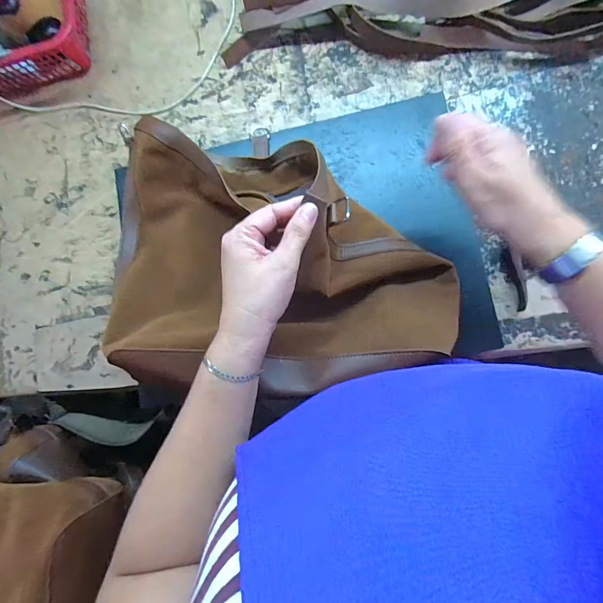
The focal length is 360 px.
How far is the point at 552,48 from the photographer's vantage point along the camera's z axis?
0.43 meters

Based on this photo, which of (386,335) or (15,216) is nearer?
(386,335)

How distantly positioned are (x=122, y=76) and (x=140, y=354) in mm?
415

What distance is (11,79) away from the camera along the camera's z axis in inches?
19.82

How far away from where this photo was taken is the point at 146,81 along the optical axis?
0.49m

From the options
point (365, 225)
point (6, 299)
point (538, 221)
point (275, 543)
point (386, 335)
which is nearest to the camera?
point (275, 543)

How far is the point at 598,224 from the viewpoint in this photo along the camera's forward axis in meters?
0.40

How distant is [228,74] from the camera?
1.565 feet

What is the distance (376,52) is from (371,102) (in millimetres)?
70

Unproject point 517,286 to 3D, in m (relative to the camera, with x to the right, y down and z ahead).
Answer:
(0.244, -0.017, 0.403)

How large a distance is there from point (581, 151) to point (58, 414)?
72.9 cm

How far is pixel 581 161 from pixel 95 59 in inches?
25.71

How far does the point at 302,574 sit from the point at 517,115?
506mm

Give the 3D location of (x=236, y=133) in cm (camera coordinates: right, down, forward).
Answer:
(-8.4, -21.8, 46.3)

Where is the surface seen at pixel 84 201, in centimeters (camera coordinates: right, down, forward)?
(-29.3, -13.5, 48.3)

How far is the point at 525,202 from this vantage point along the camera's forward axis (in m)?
0.26

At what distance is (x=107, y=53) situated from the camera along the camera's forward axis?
1.663 feet

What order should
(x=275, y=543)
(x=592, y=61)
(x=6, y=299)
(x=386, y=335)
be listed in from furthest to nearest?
(x=6, y=299)
(x=592, y=61)
(x=386, y=335)
(x=275, y=543)

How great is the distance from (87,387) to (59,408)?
6.6 cm

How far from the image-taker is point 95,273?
0.47m

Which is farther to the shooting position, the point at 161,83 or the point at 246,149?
the point at 161,83

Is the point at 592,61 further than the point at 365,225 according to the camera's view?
Yes

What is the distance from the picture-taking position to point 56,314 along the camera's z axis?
0.47 m
